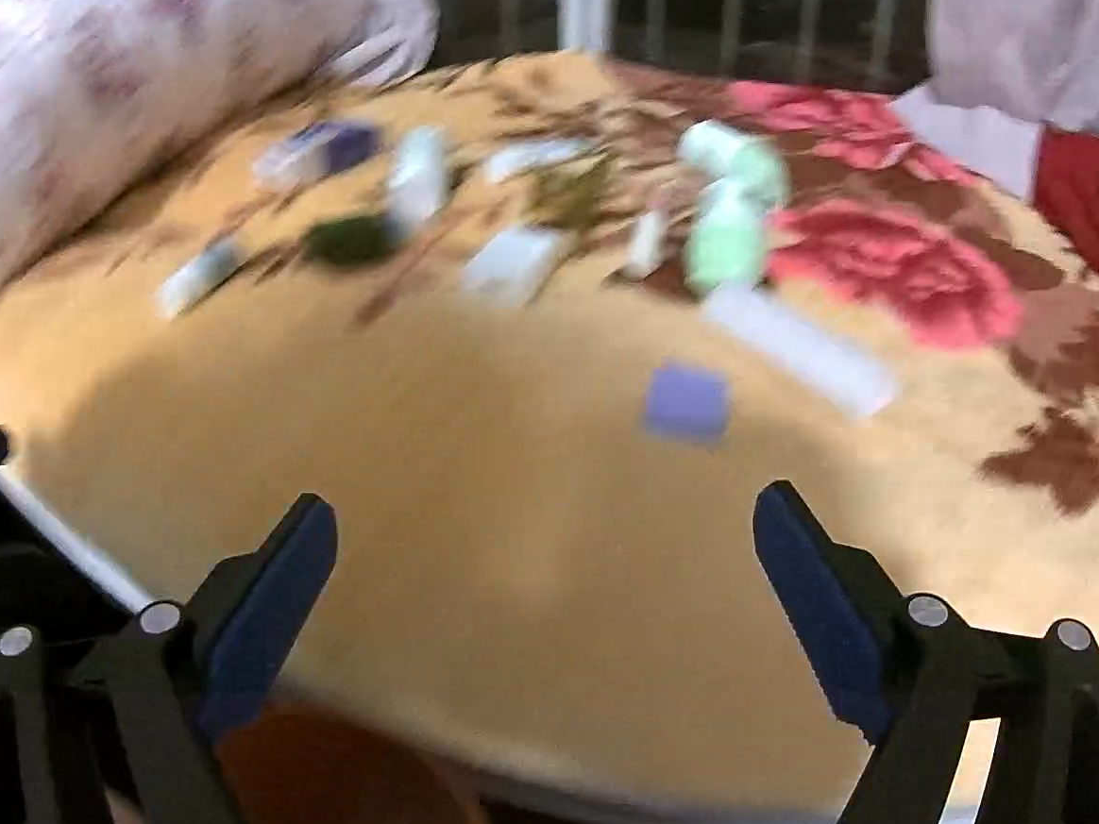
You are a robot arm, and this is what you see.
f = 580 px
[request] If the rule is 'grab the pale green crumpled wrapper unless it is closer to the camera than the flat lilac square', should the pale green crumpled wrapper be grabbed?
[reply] yes
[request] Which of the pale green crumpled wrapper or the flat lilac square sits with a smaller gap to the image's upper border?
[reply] the pale green crumpled wrapper
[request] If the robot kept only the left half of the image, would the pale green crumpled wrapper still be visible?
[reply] no
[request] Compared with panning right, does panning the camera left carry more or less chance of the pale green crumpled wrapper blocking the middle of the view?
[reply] less
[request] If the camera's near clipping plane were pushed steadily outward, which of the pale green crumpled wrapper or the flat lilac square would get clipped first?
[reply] the flat lilac square
